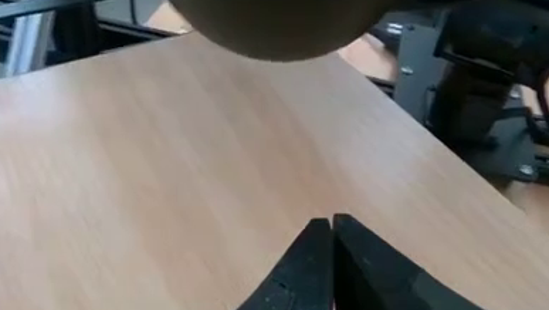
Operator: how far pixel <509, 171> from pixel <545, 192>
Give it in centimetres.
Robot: 4.6 cm
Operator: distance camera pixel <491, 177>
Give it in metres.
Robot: 0.376 m
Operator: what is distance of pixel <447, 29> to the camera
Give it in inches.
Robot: 13.0 in
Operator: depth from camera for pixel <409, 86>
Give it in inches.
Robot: 17.1 in
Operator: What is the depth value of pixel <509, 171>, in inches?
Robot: 14.7 in
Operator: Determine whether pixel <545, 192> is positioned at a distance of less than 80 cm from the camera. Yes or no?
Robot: yes
